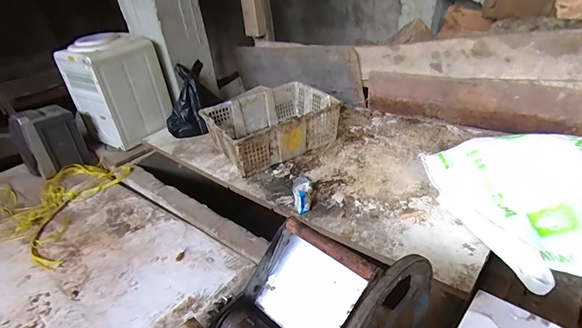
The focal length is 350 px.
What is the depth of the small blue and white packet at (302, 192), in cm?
109.8
